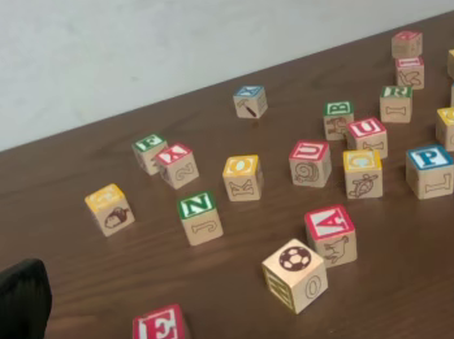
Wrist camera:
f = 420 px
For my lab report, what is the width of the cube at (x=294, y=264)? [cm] 4.1
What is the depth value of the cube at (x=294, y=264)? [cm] 27.7
